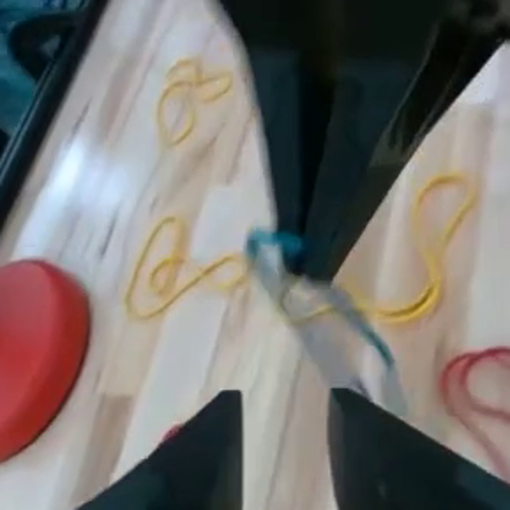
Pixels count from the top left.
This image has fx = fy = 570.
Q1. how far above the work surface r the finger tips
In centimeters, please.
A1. 14.4 cm.

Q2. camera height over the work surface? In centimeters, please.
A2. 23.9 cm.

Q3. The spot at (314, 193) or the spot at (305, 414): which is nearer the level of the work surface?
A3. The spot at (305, 414).

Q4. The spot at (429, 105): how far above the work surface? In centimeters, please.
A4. 13.6 cm.

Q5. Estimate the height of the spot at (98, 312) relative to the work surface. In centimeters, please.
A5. 0.0 cm.

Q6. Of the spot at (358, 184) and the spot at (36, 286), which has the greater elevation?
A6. The spot at (358, 184).

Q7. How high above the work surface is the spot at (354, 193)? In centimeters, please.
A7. 14.1 cm.

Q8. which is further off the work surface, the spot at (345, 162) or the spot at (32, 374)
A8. The spot at (345, 162).

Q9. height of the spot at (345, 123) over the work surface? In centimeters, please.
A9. 15.2 cm.

